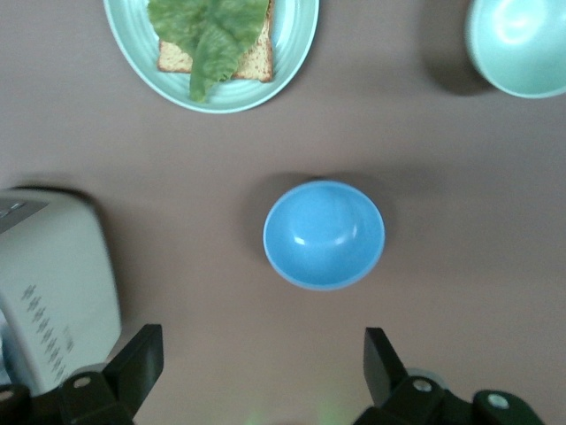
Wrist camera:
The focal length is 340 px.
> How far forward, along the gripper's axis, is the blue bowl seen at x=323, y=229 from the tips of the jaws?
approx. 0.270 m
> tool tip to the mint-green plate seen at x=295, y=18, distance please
approx. 0.305 m
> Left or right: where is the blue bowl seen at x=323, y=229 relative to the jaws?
right
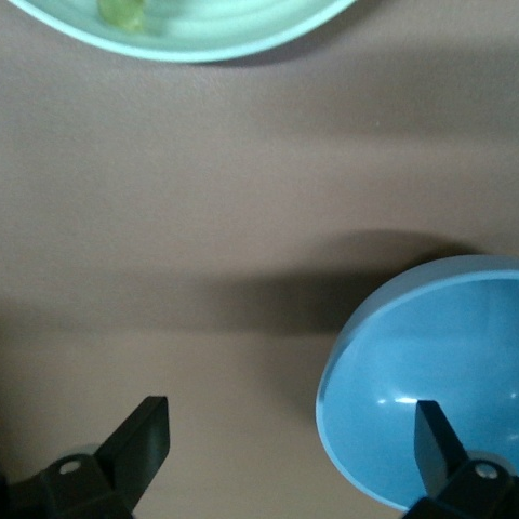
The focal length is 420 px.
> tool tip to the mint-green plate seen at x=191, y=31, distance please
approx. 0.152 m
